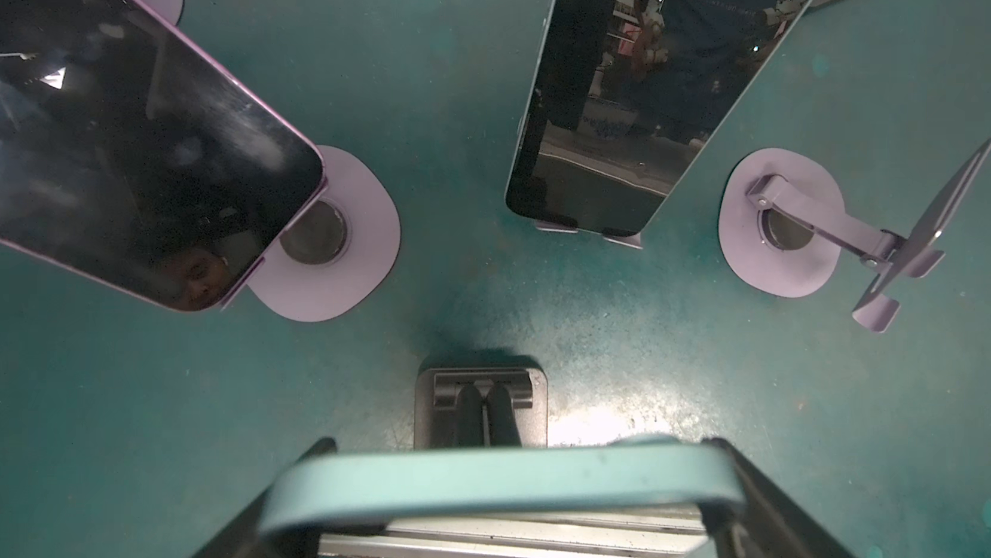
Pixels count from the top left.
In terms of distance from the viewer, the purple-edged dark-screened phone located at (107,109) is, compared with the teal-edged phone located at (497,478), farther.
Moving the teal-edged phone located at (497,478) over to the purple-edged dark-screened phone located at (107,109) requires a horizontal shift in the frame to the left.
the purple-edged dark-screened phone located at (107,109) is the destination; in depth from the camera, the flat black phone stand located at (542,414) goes closer
